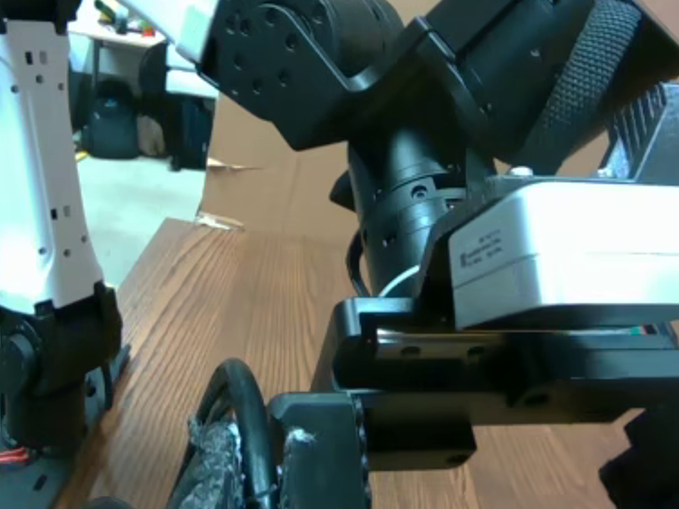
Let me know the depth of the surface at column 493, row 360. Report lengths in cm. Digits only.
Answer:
18
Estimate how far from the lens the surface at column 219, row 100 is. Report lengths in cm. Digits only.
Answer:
93
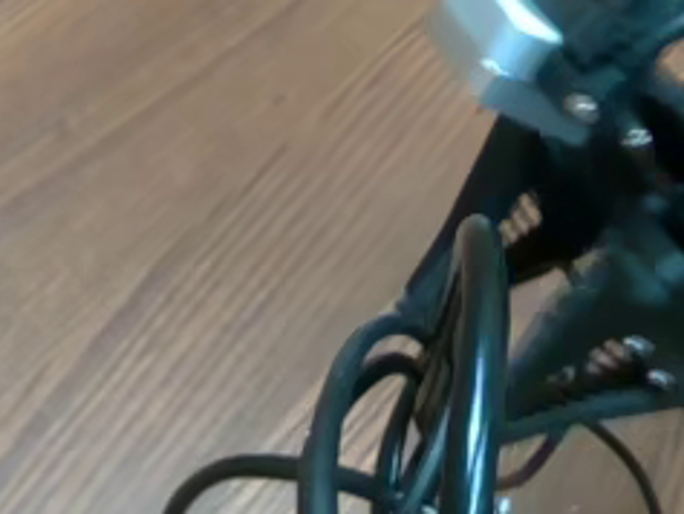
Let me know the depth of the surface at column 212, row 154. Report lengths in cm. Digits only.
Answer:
59
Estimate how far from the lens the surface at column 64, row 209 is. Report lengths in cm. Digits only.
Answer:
56
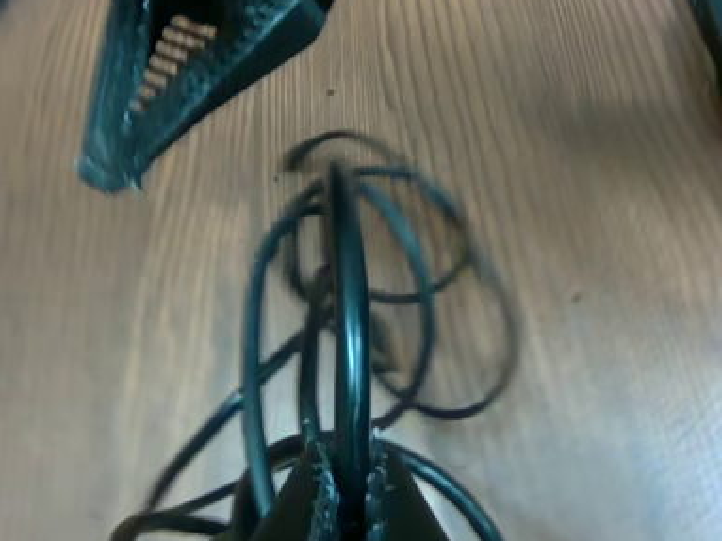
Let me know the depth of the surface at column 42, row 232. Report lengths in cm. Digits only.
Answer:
43
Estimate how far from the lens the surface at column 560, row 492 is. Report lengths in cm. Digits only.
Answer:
29
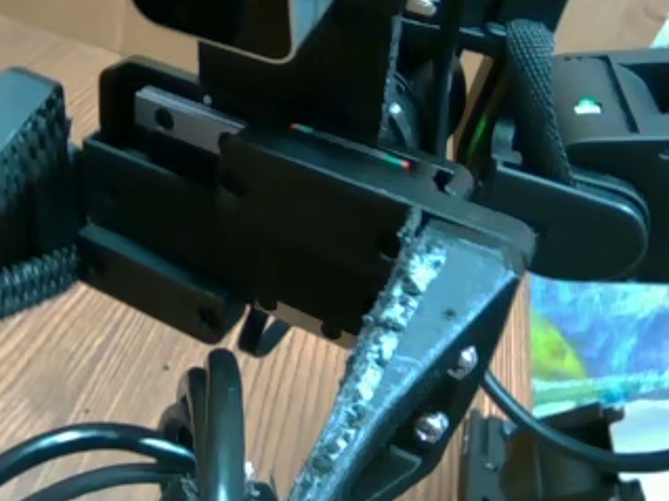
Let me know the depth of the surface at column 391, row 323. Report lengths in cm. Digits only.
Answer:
13
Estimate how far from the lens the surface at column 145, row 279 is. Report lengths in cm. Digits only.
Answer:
19
